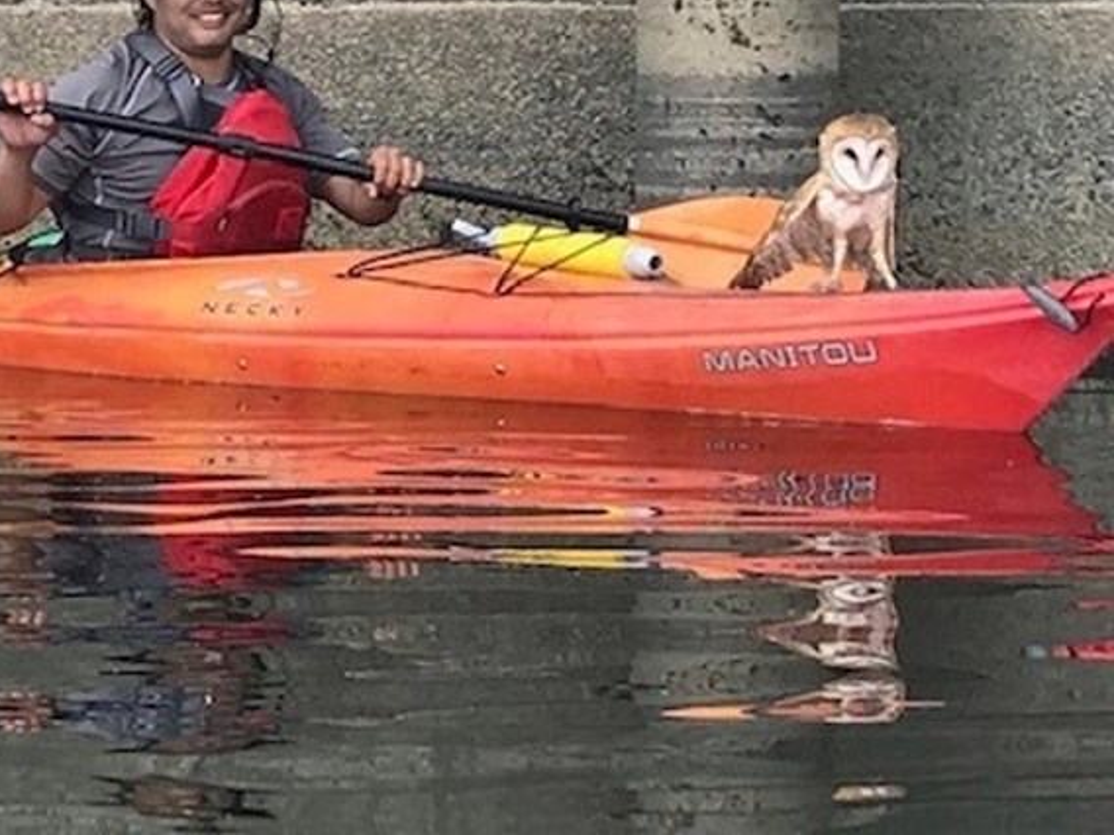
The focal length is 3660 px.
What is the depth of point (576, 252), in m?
7.941
